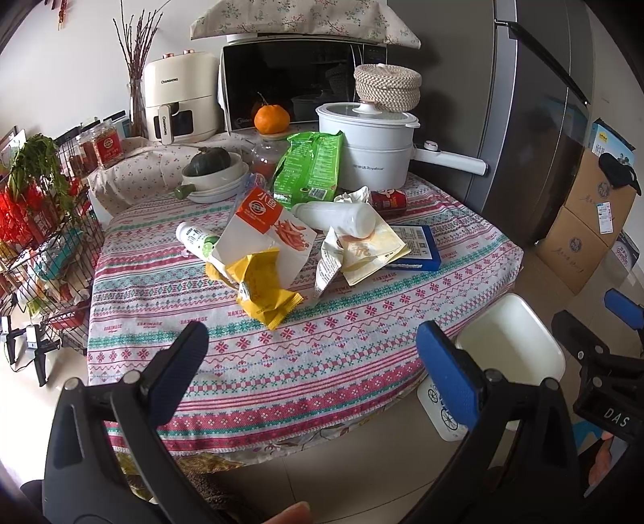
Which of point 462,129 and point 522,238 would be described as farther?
point 522,238

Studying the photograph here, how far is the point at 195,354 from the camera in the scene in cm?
8.9

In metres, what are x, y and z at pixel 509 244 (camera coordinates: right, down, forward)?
(0.400, -0.019, 0.383)

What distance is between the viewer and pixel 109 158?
52.7 cm

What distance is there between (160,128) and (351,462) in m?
0.927

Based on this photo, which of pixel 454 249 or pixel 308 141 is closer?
pixel 454 249

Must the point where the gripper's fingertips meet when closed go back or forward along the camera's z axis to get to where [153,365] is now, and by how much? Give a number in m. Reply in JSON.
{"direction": "back", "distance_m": 0.062}

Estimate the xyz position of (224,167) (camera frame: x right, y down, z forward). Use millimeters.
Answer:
(-199, -197, 518)

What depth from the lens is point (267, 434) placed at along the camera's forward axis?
0.210m

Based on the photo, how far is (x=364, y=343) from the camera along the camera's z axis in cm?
28.0

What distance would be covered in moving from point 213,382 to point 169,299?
155 millimetres

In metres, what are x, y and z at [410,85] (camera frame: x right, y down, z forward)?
(0.219, -0.372, 0.422)

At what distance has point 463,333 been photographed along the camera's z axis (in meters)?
0.334

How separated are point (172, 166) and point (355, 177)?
1.606ft

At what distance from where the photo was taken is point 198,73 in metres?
0.501

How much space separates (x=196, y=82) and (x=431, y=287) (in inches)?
29.56

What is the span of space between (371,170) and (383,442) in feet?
1.919

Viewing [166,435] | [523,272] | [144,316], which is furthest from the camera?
[523,272]

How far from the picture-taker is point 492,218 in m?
0.583

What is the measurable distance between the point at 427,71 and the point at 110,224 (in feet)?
3.358

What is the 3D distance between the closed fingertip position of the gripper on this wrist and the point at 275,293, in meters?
0.174

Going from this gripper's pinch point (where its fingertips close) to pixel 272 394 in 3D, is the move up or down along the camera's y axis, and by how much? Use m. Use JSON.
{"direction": "down", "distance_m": 0.114}

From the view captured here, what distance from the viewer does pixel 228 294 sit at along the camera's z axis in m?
0.337

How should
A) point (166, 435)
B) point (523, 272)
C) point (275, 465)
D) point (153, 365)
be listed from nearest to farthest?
point (153, 365)
point (166, 435)
point (275, 465)
point (523, 272)

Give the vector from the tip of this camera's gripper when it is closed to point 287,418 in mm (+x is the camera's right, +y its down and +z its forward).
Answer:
(-25, 140, 90)

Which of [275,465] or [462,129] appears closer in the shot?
[275,465]

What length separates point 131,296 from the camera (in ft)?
1.037
